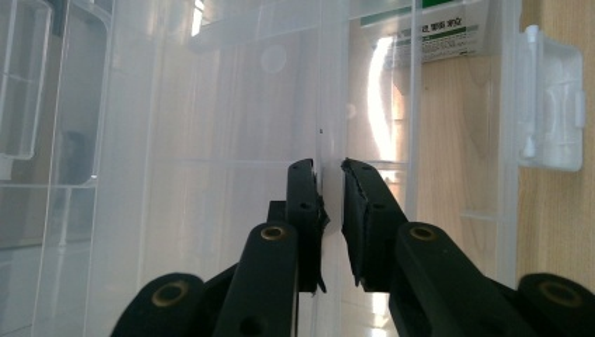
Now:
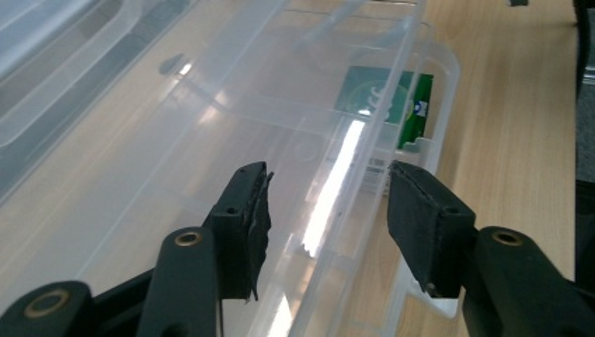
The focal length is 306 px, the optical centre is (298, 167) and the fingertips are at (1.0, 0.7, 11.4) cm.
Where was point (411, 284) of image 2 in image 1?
[520, 157]
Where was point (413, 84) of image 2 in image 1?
out of view
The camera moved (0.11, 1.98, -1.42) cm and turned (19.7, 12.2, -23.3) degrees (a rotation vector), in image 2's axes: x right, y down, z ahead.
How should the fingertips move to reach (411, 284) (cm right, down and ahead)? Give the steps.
Same point in image 1: (520, 157)
Lens distortion: small
Without the rotation = (520, 157) rotated by (-19.7, -12.2, 23.3) degrees = (415, 333)
Parallax in y = 333 − 284 = 49 px
Pixels from centre = 333 − 167 = 166 px
Depth = (focal length × move down − pixels from centre × move ahead) ÷ parallax = (306 × 1.98 − 166 × (-1.42)) ÷ 49 = (605.88 − (-235.72)) ÷ 49 = 841.6 ÷ 49 = 17.2 cm
Right of the camera = (x − centre x) × depth ÷ focal length = (411 − 298) × 17.2 ÷ 306 = 6.4 cm
Down from the camera = (y − centre y) × depth ÷ focal length = (284 − 167) × 17.2 ÷ 306 = 6.6 cm
From the fingertips = (right, down, depth) − fingertips = (6.4, 6.6, 17.2) − (1.0, 0.7, 11.4) = (5.4, 5.9, 5.8) cm
Between the fingers? no
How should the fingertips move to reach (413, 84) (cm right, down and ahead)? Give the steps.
Same point in image 1: out of view, so can't triangulate
Depth by eye ≈ 25.1 cm
Right of the camera = (x − centre x) × depth ÷ focal length = (413 − 298) × 25.1 ÷ 306 = 9.4 cm
Down from the camera = (y − centre y) × depth ÷ focal length = (84 − 167) × 25.1 ÷ 306 = -6.8 cm
From the fingertips = (right, down, depth) − fingertips = (9.4, -6.8, 25.1) − (1.0, 0.7, 11.4) = (8.4, -7.5, 13.7) cm
Between the fingers? no
